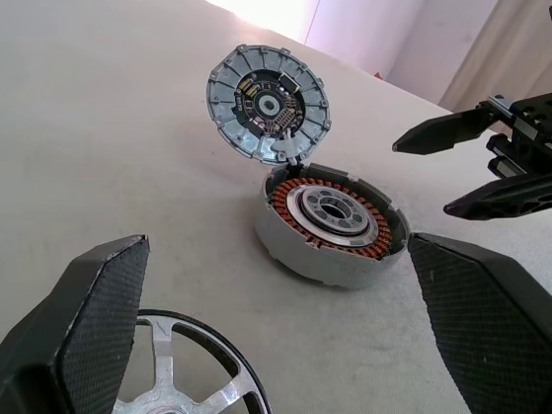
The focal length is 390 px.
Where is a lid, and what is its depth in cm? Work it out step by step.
Pixel: (268, 105)
Endpoints: (224, 60), (312, 148)
Apparent size = √((312 - 224)² + (148 - 60)²) = 124 px
True size ≈ 7.7 cm
Depth = focal length × true size / apparent size = 390 × 7.7 / 124 = 24.2 cm
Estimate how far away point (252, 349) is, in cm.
16.6
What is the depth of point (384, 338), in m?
0.192
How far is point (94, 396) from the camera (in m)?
0.068
